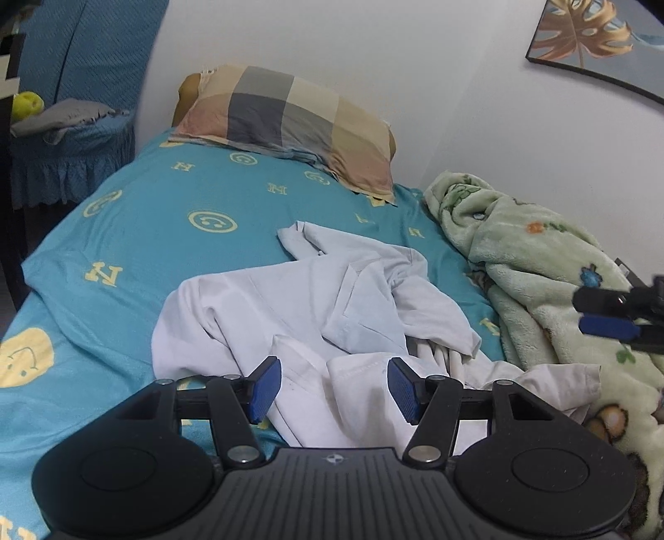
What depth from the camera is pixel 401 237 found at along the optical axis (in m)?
0.702

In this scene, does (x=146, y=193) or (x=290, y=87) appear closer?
(x=146, y=193)

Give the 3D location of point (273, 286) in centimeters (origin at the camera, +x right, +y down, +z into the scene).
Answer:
(-6.3, -0.4, 31.0)

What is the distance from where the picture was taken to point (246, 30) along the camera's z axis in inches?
30.71

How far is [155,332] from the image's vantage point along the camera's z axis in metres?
0.213

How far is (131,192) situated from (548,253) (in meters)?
0.706

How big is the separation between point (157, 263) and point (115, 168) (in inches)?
25.91

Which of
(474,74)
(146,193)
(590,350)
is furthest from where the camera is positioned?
(474,74)

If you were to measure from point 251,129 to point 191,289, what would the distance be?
2.276 feet

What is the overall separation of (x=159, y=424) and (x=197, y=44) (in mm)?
1236

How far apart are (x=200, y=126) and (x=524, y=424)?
2.982 feet

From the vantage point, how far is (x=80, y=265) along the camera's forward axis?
0.242 metres

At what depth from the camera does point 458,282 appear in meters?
0.598

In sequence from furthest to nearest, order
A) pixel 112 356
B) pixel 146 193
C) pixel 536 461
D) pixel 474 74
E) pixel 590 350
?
pixel 474 74
pixel 146 193
pixel 590 350
pixel 112 356
pixel 536 461

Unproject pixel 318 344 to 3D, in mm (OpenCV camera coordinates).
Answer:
(-15, 48, 278)

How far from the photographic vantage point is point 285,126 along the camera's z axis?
0.809 metres

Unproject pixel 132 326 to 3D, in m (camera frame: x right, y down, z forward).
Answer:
(-0.175, 0.030, 0.225)

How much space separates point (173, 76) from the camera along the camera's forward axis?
81.3 cm

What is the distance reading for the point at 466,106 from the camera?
44.18 inches

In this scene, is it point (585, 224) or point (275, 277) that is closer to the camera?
point (275, 277)

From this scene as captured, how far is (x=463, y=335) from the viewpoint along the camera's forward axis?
1.003ft

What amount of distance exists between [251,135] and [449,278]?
2.080 feet

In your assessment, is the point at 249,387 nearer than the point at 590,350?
Yes
